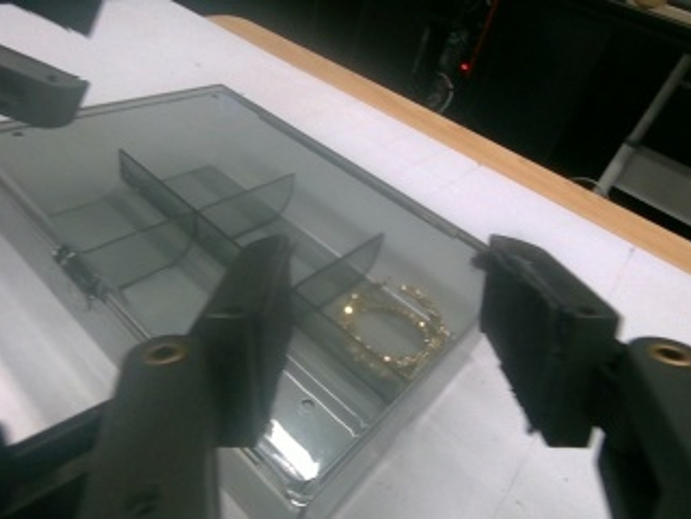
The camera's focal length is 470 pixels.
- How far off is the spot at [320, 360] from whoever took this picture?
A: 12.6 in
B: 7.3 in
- B
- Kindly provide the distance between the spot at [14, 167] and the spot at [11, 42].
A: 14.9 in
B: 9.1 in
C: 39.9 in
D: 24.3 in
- B
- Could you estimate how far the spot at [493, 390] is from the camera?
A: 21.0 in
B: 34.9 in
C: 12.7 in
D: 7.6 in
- D
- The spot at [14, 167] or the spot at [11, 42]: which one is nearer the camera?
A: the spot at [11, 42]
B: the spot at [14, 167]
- B
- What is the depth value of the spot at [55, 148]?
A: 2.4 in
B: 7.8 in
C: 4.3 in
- B
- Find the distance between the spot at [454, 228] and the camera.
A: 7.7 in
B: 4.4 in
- A
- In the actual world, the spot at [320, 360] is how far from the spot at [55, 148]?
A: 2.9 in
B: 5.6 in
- B
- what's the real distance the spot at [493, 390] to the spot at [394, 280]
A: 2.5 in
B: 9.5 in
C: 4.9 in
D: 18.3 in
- A
